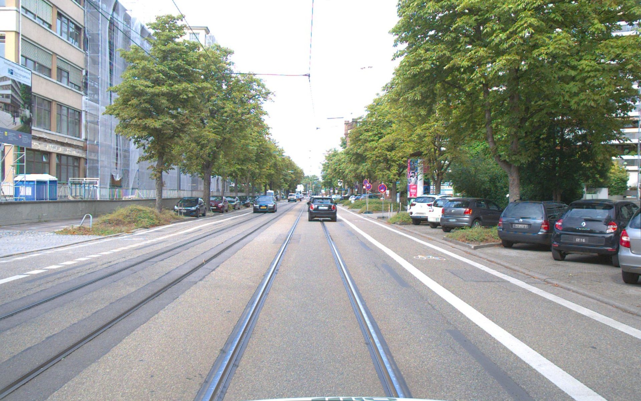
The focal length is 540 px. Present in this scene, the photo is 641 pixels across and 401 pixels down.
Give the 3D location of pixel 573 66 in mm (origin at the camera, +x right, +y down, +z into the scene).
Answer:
(8578, -4300, 18644)

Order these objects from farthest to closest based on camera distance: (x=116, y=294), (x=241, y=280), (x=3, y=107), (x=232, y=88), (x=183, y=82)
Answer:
(x=232, y=88) → (x=183, y=82) → (x=3, y=107) → (x=241, y=280) → (x=116, y=294)

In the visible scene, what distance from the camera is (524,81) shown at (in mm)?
21357

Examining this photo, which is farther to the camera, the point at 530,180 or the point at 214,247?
the point at 530,180

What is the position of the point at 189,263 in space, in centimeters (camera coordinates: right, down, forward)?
(-302, 139, 1191)

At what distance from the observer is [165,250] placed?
14721 mm

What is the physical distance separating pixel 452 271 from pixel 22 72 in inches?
883

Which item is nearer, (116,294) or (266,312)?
(266,312)

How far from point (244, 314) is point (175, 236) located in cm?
1416

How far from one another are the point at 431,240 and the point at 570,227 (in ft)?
21.9

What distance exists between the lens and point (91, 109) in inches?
2101

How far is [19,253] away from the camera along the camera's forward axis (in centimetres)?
1455

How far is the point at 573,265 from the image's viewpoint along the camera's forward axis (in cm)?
1269

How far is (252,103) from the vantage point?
45008mm

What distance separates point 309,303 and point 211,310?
4.47 ft

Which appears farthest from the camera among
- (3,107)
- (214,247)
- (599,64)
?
(3,107)

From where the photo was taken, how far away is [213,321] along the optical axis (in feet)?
21.3

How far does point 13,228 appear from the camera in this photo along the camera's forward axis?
22.4 metres

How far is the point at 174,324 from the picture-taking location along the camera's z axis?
20.4 feet

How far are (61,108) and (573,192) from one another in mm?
41676

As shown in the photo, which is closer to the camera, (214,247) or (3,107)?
(214,247)

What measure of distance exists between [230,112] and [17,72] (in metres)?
18.1

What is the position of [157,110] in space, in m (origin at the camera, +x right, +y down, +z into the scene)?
(-9.47, -4.64, 30.30)
